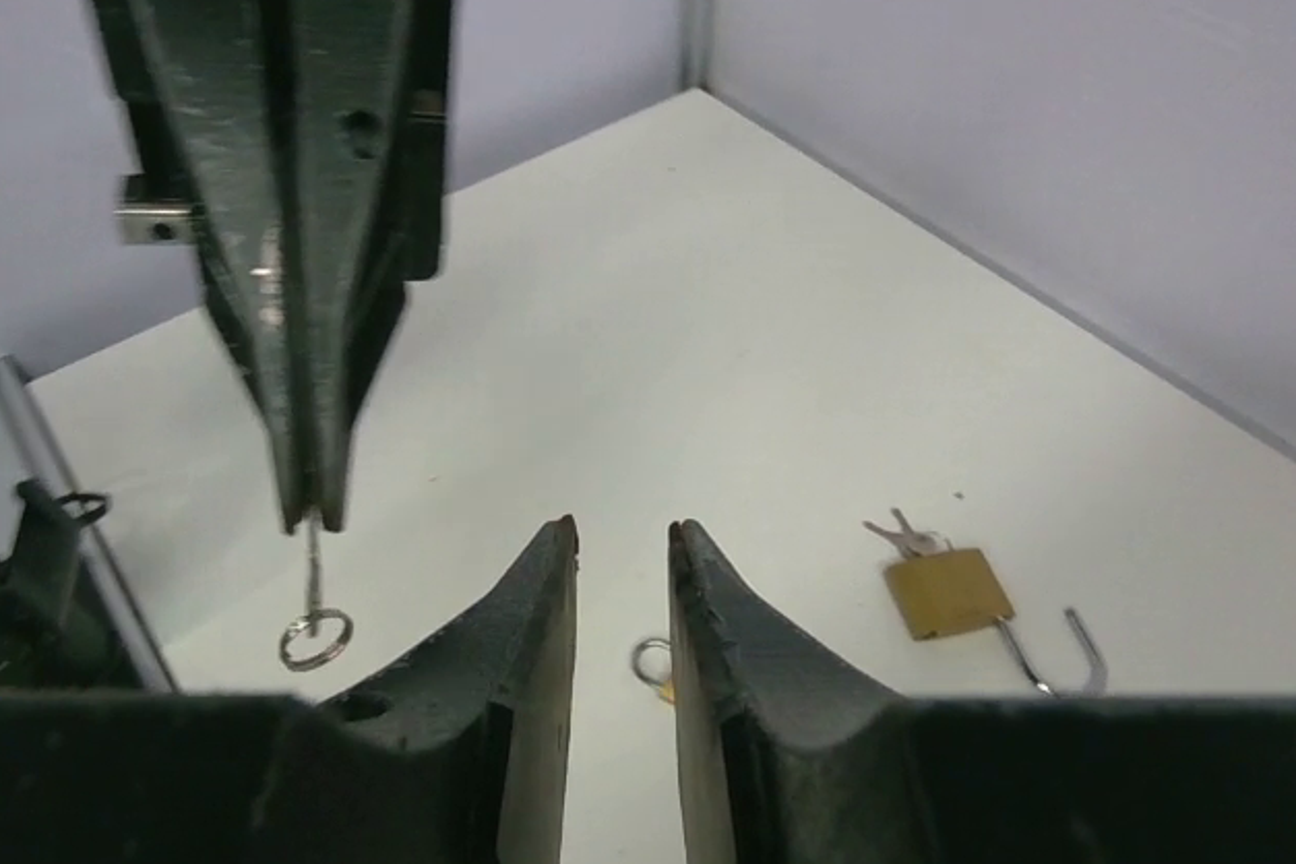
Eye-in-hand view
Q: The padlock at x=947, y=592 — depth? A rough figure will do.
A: Roughly 0.56 metres.
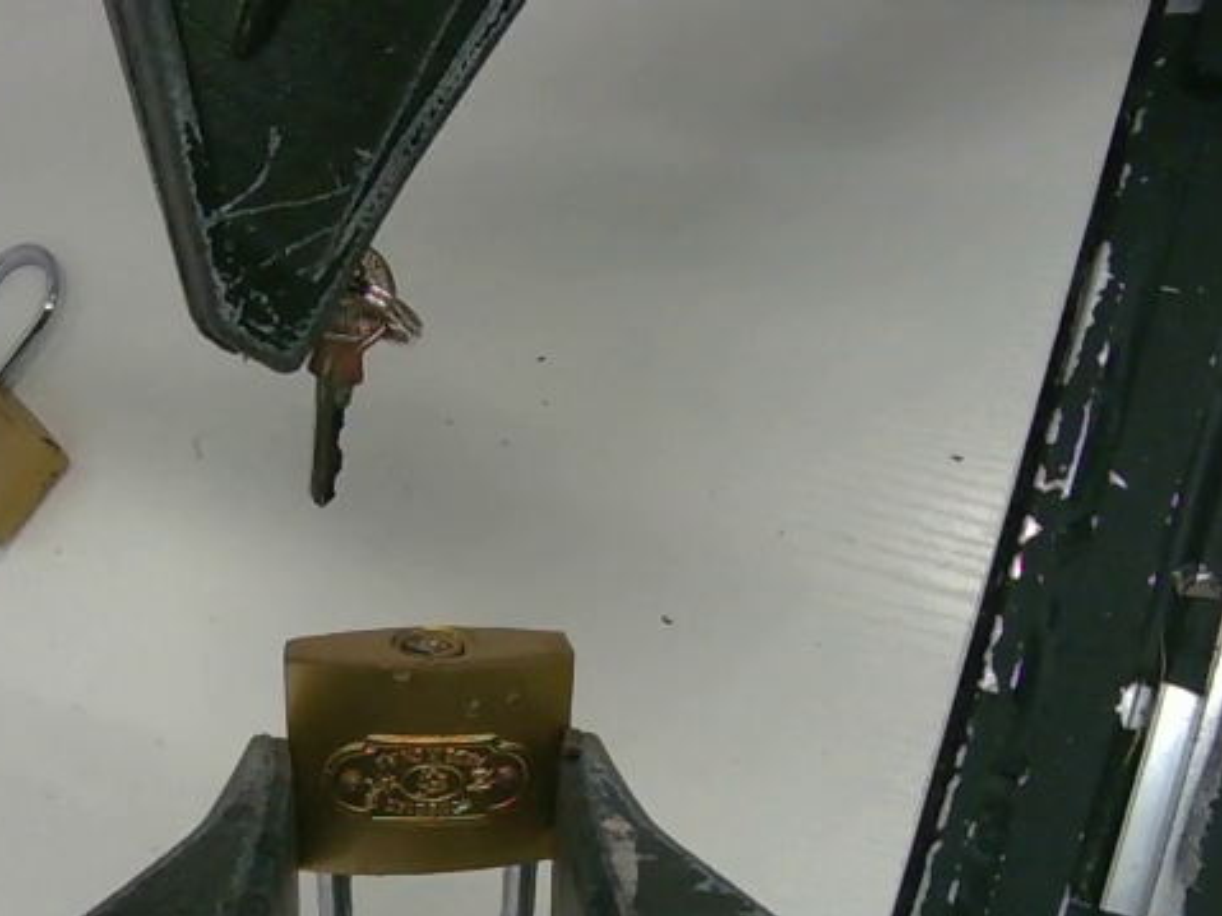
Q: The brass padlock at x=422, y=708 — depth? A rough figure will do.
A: Roughly 0.14 metres.
